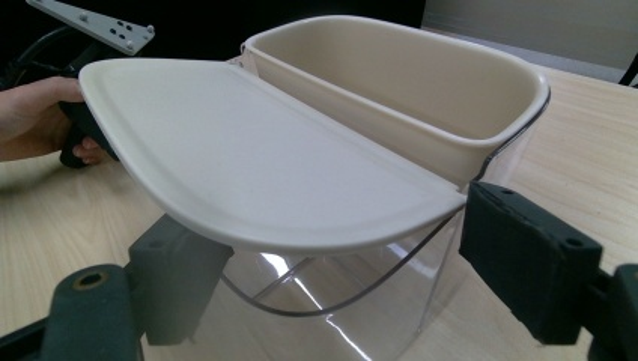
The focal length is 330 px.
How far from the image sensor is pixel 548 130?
1.089ft

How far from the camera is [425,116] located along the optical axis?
203 millimetres

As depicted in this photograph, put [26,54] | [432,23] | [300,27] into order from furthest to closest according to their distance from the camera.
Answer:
1. [432,23]
2. [26,54]
3. [300,27]

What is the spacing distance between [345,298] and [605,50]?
1.676 m

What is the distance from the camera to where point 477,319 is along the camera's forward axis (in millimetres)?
200

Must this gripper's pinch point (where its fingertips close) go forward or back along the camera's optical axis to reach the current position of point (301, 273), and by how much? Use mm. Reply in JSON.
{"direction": "forward", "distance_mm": 123}

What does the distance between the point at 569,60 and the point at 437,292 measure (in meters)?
1.667

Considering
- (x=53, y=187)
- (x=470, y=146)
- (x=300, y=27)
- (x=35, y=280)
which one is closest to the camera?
(x=470, y=146)

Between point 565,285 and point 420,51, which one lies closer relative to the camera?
point 565,285

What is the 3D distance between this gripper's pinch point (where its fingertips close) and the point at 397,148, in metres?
0.034

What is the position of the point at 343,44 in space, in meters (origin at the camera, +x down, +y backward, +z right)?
(-0.093, -0.224, 0.017)

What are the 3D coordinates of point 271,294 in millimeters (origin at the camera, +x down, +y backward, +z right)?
(79, -225, -32)

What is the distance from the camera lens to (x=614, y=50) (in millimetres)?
1285

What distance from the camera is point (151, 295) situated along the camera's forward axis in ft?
0.226

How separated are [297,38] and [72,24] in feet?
0.589

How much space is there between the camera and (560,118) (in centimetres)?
34.5

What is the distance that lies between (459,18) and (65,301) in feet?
6.471

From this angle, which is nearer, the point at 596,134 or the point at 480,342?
the point at 480,342

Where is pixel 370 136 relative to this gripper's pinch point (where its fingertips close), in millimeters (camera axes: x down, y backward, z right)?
(-25, -27, 13)

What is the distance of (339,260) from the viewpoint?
0.788ft

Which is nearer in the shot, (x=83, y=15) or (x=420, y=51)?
(x=420, y=51)

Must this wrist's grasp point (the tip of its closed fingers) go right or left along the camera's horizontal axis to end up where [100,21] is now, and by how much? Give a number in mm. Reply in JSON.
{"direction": "left", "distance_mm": 188}

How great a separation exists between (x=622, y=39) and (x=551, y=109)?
1.353 metres

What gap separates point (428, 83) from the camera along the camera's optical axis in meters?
0.192

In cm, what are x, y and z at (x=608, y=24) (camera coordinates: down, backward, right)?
(-60.0, -125.7, 112.0)

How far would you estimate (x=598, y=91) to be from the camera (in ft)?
1.241

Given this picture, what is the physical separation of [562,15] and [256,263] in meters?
1.698
